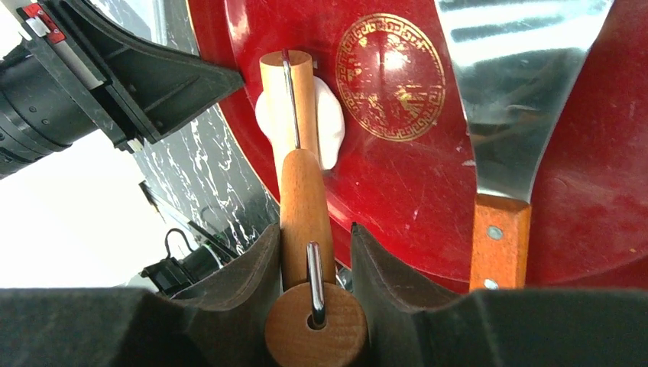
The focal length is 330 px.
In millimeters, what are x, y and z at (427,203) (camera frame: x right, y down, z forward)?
(64, 10, 207)

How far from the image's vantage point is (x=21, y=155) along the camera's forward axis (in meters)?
0.212

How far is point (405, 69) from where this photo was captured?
16.8 centimetres

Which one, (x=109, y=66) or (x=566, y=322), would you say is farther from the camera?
(x=109, y=66)

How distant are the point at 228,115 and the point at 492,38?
0.216m

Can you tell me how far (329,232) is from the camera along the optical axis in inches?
5.53

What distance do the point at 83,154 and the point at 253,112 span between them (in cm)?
59.2

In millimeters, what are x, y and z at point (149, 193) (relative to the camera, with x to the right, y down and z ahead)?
(-437, 17, 821)

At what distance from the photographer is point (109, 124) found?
8.43 inches

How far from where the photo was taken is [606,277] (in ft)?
0.505

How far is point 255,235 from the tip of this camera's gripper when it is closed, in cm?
32.4

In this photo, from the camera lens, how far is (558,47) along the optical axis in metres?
0.113

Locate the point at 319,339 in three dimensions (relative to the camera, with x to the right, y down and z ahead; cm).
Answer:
(-0.2, 4.1, 8.9)

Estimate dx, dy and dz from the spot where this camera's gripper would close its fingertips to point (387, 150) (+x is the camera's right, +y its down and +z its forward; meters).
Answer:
(0.047, -0.040, 0.057)

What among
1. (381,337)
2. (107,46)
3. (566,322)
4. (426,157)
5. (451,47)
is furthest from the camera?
(107,46)

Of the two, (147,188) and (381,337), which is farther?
(147,188)

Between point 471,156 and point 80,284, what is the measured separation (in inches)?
36.14

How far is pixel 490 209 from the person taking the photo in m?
0.148

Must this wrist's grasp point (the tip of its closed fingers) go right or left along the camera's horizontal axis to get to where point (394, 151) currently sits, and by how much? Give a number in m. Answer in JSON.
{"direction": "right", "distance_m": 0.051}

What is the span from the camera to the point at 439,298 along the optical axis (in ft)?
0.230

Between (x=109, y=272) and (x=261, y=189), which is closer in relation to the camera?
(x=261, y=189)

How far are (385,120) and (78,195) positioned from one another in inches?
29.87

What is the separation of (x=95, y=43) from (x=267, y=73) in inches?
4.57

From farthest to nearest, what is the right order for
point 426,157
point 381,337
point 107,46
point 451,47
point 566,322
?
point 107,46 > point 426,157 > point 451,47 > point 381,337 > point 566,322

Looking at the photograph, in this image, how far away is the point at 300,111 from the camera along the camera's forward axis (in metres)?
0.195

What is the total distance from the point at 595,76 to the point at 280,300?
135 millimetres

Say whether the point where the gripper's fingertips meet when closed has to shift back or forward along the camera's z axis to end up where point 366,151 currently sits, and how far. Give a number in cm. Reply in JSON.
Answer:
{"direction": "forward", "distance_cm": 7.0}
